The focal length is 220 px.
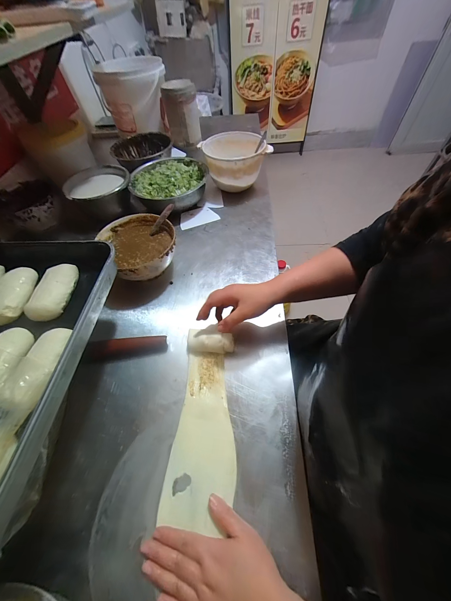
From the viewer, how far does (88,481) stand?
31.9 centimetres

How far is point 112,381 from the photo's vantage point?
1.307 ft

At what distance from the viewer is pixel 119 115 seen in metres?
0.90

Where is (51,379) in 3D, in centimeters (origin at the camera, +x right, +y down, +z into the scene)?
(-21.7, 9.9, 27.4)

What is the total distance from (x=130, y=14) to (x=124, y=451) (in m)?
2.54

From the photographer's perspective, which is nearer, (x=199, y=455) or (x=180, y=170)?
(x=199, y=455)

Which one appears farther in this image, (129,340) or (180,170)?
(180,170)

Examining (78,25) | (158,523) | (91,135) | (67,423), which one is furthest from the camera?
(91,135)

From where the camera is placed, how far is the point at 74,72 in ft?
3.59

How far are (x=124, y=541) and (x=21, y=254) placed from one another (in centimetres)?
50.7

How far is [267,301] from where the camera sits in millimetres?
352

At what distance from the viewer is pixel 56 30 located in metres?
0.48

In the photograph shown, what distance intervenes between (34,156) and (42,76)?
0.35 metres

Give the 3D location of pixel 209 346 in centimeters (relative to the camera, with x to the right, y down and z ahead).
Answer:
(-2.8, 8.5, 40.0)

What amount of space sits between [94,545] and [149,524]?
0.07 m

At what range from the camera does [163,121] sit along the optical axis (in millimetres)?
925

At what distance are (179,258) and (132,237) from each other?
0.395 ft

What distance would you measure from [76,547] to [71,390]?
0.687 ft

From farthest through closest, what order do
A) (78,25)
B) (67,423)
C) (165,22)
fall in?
(165,22)
(78,25)
(67,423)

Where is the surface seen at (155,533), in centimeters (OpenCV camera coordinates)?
(-9.0, 29.9, 28.1)

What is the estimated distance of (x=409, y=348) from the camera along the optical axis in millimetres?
173

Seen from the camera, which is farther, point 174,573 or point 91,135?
point 91,135

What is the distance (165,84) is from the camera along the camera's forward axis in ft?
2.78
